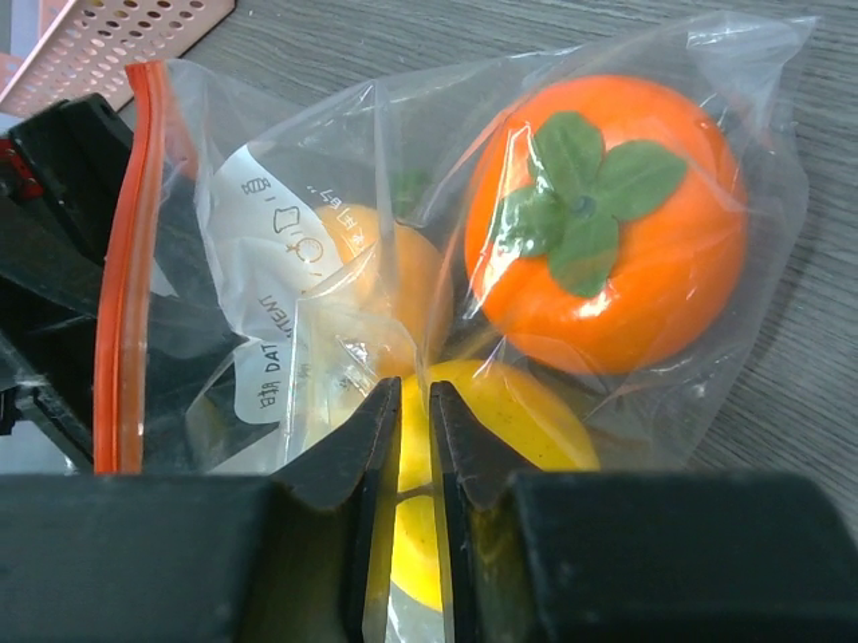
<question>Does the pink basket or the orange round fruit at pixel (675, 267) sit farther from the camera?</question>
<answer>the pink basket</answer>
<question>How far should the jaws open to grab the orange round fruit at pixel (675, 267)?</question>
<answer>76 mm</answer>
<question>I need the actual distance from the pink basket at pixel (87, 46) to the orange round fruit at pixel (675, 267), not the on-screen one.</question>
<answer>454 mm</answer>
